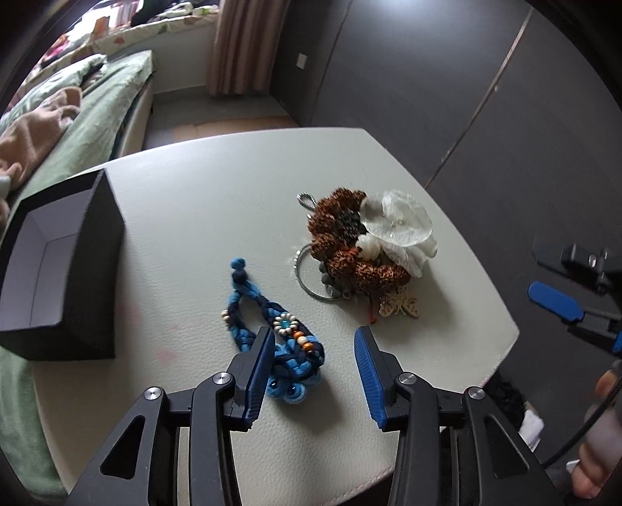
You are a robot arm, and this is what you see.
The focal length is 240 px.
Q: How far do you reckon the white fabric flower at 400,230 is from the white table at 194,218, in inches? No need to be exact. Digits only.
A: 6
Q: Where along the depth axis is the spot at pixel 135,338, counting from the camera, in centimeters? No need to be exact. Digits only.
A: 12
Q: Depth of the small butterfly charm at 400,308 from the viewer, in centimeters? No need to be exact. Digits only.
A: 18
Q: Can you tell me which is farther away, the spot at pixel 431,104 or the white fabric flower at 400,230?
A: spot at pixel 431,104
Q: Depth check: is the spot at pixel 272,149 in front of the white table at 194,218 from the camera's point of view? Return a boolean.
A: false
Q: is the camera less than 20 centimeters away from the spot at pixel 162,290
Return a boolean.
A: true
